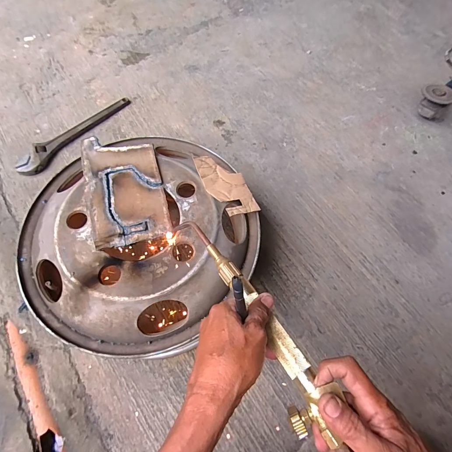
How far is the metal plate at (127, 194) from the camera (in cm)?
51.8
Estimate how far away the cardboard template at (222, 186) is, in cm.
54.7
